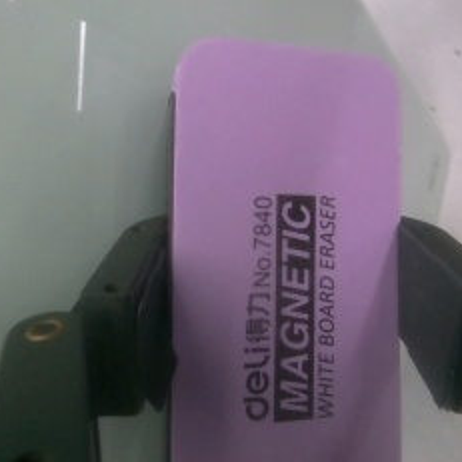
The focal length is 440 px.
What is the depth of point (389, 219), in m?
0.083
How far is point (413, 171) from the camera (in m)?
0.206
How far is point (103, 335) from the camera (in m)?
0.066
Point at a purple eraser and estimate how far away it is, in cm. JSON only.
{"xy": [287, 149], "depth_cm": 8.2}
